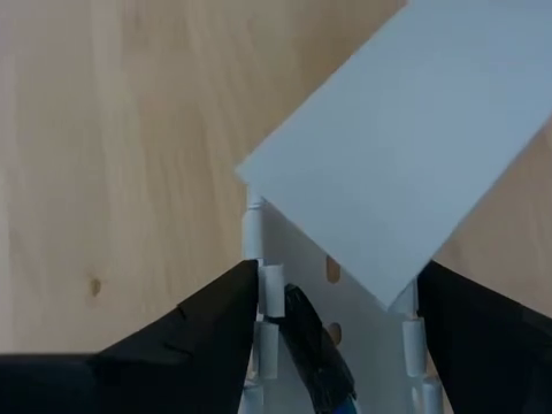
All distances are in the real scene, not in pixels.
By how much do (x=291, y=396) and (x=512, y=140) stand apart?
9.1cm

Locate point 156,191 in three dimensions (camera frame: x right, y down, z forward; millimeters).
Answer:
(-45, -6, 146)

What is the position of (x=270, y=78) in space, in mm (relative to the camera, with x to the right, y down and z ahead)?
(-2, -50, 148)

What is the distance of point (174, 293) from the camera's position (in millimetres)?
138

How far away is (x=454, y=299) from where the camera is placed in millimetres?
79

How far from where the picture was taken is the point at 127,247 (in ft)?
0.472

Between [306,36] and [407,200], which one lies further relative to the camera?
[306,36]

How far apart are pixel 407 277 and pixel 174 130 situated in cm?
10.8

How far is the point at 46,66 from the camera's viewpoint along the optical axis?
163mm

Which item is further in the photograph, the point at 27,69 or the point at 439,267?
the point at 27,69

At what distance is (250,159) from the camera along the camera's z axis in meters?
0.093

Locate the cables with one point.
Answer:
(311, 338)

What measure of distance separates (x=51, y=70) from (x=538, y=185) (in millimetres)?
197

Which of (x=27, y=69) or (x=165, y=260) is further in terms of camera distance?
(x=27, y=69)

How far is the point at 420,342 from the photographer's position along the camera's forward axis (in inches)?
3.69

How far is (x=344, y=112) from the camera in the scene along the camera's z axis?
9.2cm

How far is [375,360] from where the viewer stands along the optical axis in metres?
0.111

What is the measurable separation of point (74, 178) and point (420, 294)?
13.4 centimetres
